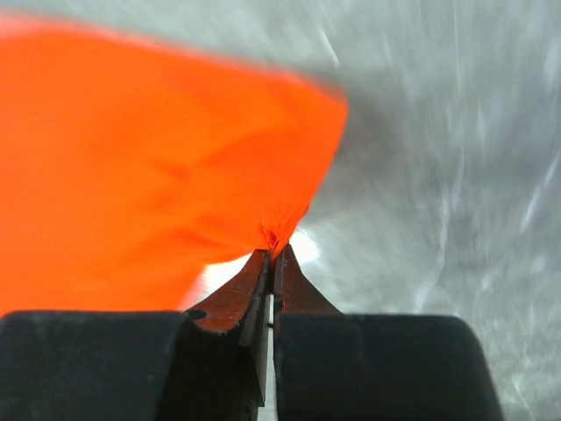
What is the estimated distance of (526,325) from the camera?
0.726 feet

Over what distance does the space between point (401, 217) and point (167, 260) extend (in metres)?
0.168

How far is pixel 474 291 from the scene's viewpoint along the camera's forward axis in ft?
0.732

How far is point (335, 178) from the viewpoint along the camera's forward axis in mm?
225

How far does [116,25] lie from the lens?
0.232m

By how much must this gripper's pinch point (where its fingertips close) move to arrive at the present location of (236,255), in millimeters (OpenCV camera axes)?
(-31, 15, 96)

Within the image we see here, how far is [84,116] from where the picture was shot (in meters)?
0.239

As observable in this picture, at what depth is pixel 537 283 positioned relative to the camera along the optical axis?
0.703 feet

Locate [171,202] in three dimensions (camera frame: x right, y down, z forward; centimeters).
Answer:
(-8.2, -0.5, 24.4)

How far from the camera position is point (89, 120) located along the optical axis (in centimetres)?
23.9

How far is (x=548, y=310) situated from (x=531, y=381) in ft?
0.173

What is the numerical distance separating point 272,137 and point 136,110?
0.095 m

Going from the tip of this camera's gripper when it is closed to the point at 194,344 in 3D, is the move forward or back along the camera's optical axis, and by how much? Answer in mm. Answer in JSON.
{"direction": "back", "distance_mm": 111}

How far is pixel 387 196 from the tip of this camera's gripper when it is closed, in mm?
104

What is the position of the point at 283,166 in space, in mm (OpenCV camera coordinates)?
(-3, -28, 227)

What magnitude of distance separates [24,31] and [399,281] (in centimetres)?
31.6

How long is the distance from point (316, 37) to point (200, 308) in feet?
0.606

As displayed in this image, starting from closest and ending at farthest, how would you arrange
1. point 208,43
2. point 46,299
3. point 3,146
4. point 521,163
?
point 521,163
point 208,43
point 3,146
point 46,299

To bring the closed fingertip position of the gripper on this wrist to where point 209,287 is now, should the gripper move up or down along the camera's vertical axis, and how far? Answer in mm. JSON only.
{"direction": "down", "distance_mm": 41}

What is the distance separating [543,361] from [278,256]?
0.706ft

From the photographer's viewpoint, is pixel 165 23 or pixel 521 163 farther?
pixel 165 23

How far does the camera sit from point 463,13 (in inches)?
7.50

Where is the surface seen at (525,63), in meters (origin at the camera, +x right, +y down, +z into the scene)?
(0.133, -0.081, 0.190)

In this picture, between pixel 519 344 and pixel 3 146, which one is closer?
pixel 519 344

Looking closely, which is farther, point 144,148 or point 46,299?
point 46,299

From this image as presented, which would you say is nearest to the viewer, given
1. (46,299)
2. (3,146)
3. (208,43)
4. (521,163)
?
(521,163)

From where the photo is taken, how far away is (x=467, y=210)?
21.3 centimetres
